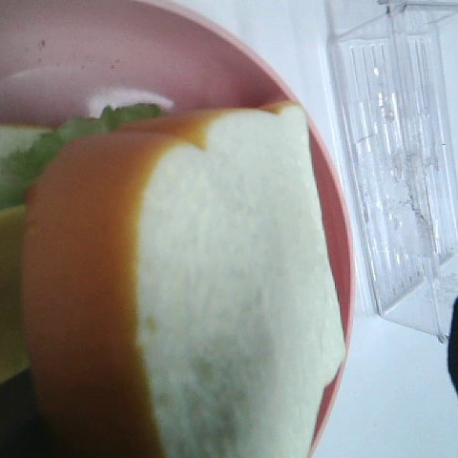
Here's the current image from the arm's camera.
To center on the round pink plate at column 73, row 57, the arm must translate left.
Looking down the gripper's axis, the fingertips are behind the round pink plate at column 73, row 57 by 6.4 centimetres.
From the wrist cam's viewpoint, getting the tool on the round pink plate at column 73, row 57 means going up.
